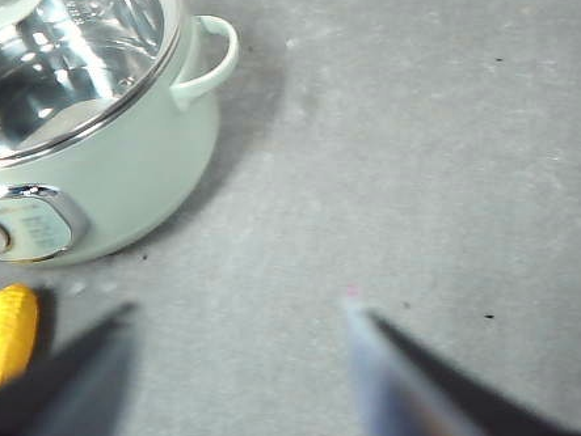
In this picture, how far from the camera is the pot at pixel (x=40, y=100)?
(a) 48 cm
(b) 27 cm
Answer: a
Let me know whether the surface at (x=466, y=405) is farther from the camera than 22 cm.
(a) Yes
(b) No
Answer: b
which is deeper the surface at (x=66, y=20) or the surface at (x=342, y=356)
(a) the surface at (x=342, y=356)
(b) the surface at (x=66, y=20)
Answer: b
Tell me the distance from the viewpoint to the surface at (x=565, y=191).
(a) 25 cm
(b) 44 cm
Answer: b
Work out how far the pot at pixel (x=40, y=100) is from the surface at (x=66, y=20).
(a) 7 cm
(b) 3 cm
Answer: a
